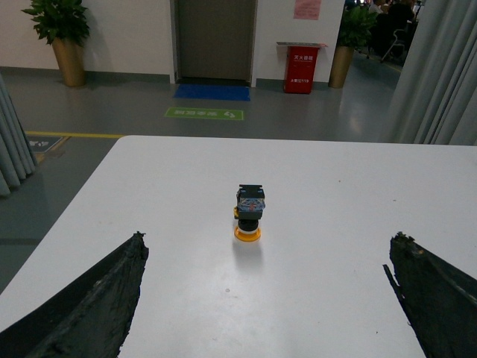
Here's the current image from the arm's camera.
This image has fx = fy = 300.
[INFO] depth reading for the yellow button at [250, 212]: 38.8 cm
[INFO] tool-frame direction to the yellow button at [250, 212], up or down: down
